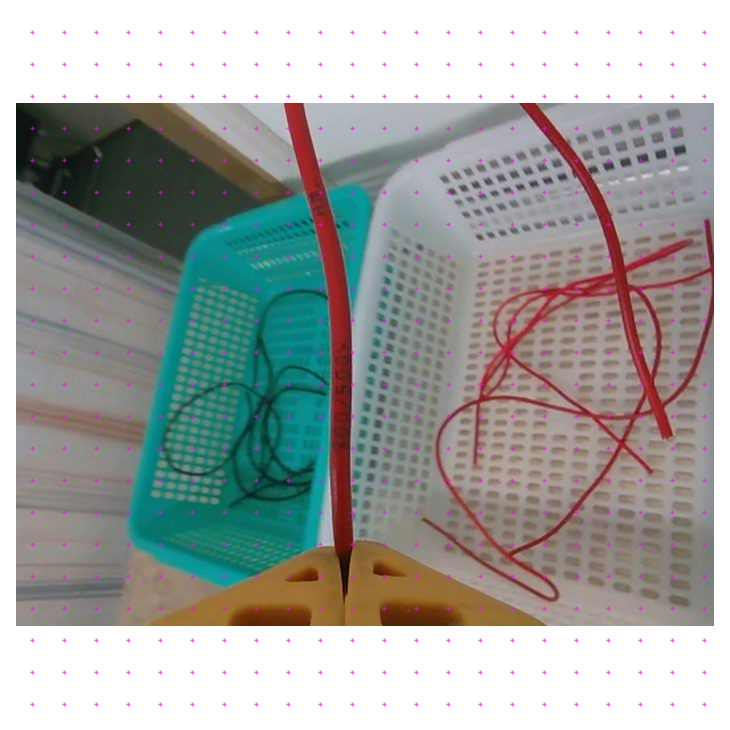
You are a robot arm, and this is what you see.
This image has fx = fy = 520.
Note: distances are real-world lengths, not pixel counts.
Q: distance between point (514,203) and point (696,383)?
189 mm
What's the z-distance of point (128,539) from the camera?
756 mm
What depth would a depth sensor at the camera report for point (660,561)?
335 mm
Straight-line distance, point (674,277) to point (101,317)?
689 mm
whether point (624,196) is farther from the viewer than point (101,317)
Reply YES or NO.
NO
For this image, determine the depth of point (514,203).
426 mm
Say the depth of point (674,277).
375 mm
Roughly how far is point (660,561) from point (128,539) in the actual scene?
700 mm
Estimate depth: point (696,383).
348 mm
